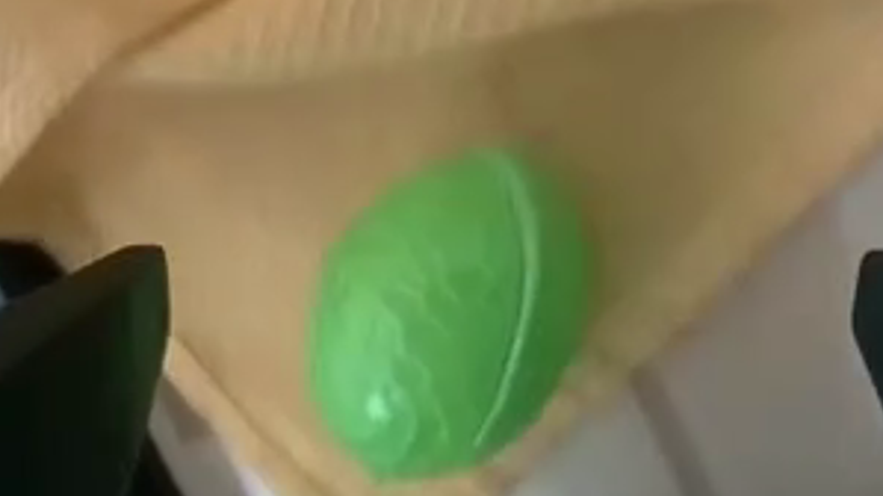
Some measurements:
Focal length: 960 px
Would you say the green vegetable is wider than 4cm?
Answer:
yes
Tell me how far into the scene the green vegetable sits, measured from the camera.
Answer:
15.7cm
